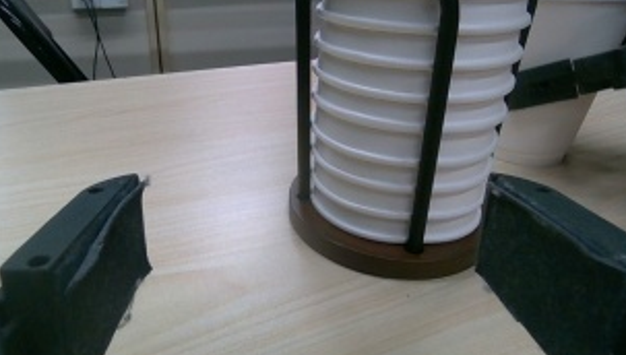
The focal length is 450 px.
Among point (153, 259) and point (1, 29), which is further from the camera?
point (1, 29)

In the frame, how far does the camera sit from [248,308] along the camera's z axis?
181 mm

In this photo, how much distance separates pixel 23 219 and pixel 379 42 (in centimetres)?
20.1

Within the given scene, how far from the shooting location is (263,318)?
17.8 centimetres

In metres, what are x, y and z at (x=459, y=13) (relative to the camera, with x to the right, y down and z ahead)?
(0.051, -0.057, 0.161)

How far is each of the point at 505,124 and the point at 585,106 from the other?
1.81 inches

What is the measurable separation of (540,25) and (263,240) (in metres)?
0.200

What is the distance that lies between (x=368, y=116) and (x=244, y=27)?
153.3 centimetres

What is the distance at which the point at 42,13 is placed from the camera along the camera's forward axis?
127.7cm

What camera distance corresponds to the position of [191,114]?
37.4cm

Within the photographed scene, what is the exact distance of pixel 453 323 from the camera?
184 mm

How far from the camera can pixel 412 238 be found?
7.85 inches

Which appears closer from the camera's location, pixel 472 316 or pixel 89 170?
pixel 472 316

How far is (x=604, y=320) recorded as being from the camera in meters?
0.071

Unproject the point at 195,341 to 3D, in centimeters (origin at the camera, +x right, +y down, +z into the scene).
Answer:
(-4.4, 6.2, 16.5)

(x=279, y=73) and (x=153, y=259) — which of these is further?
(x=279, y=73)

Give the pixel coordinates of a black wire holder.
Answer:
(436,91)

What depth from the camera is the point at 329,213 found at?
21.8 cm
